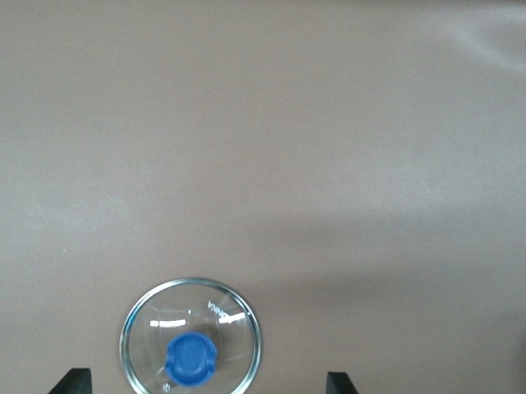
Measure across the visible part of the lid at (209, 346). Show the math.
Actual size ≈ 17.4 cm
Opposite edges: (120, 346), (260, 346)
Size in the image = 260 − 120 = 140 px
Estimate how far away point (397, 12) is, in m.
0.50
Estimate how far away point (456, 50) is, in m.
0.51
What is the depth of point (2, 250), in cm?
47.5
